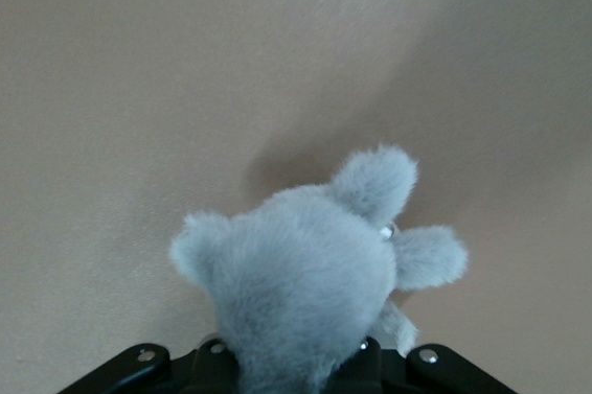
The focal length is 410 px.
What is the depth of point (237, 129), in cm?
17.4
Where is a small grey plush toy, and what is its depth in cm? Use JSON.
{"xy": [299, 273], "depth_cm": 10.7}
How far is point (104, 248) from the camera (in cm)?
18.0
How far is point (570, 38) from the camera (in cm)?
17.3
